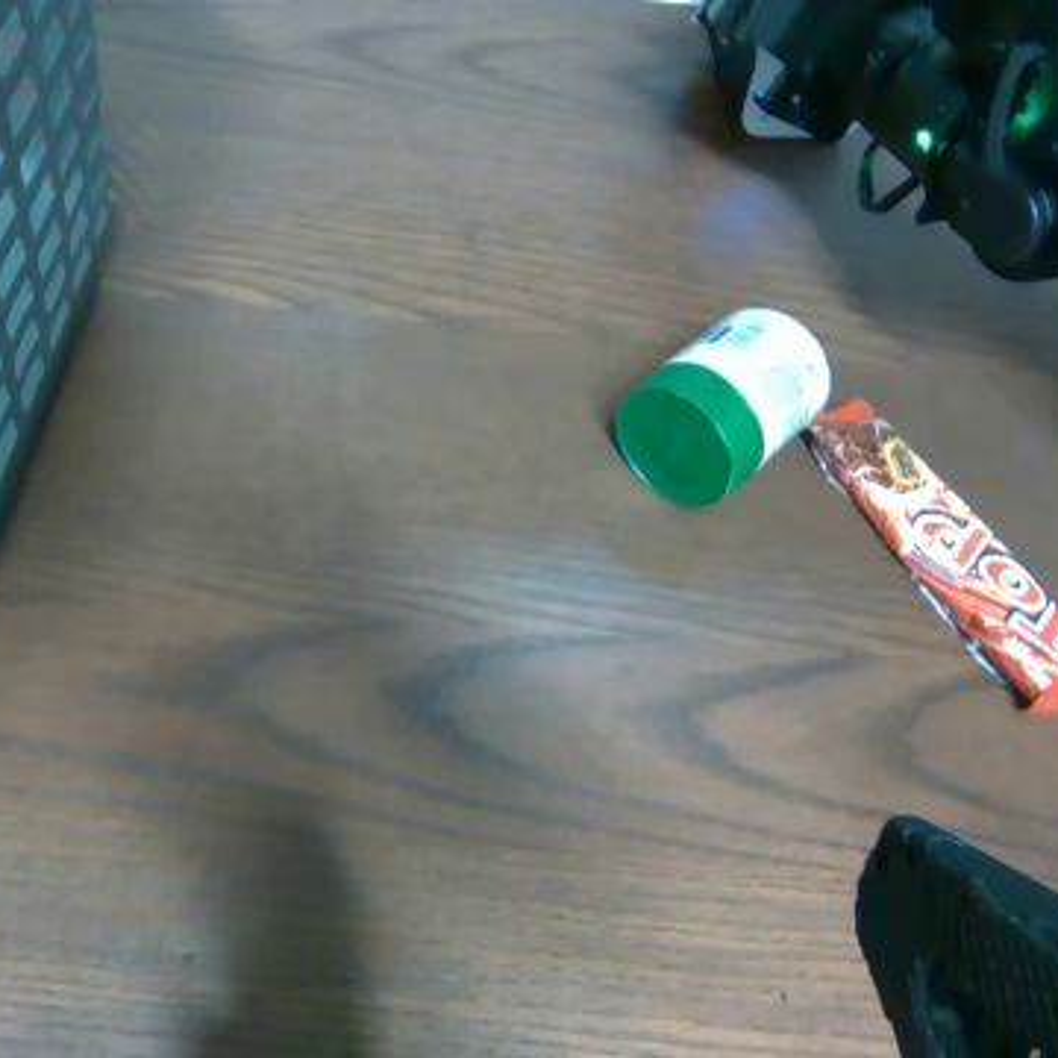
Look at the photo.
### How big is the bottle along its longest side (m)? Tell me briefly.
Approximately 0.100 m.

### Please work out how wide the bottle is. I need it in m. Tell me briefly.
Around 0.062 m, I'd say.

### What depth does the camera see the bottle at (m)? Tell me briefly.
Its depth is about 0.421 m.

